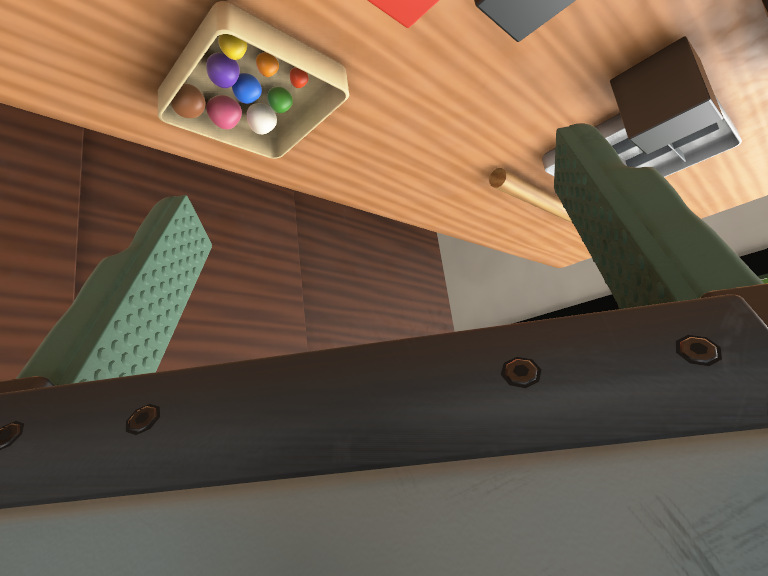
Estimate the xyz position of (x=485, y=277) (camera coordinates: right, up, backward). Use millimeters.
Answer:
(504, 52, -2415)

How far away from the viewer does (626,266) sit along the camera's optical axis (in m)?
0.101

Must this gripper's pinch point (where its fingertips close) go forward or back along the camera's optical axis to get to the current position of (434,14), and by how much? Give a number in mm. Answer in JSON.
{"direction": "forward", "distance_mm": 231}

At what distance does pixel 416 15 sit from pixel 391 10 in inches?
0.52

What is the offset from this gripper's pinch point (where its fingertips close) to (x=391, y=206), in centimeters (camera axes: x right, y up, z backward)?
(1.5, 8.6, -53.9)

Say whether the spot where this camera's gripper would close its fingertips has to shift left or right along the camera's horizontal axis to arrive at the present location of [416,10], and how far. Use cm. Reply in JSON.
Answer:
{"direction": "right", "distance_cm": 2.0}

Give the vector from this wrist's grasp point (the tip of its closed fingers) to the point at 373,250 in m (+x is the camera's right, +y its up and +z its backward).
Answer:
(-0.016, 0.041, -0.767)

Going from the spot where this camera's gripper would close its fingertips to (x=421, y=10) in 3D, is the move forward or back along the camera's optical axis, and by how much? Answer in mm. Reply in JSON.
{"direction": "forward", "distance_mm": 86}

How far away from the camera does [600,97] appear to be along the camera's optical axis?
0.512 m

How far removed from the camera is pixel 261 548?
49 millimetres

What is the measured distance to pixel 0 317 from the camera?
451 mm

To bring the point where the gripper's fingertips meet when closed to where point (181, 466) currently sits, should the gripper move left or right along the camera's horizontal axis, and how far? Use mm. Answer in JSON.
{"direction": "left", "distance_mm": 20}

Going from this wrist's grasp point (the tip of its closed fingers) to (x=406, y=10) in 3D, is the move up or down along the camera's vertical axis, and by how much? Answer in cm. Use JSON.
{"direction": "up", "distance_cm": 10.4}

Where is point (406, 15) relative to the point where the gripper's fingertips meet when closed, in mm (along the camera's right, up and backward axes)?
(15, 103, -88)

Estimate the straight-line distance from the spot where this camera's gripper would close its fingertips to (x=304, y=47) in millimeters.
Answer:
291

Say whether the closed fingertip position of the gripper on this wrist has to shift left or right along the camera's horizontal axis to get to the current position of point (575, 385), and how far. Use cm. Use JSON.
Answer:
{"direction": "right", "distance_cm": 2.7}

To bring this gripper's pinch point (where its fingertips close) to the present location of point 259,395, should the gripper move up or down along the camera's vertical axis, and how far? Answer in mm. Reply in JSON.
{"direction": "down", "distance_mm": 44}

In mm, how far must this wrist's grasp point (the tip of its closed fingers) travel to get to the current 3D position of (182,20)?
301
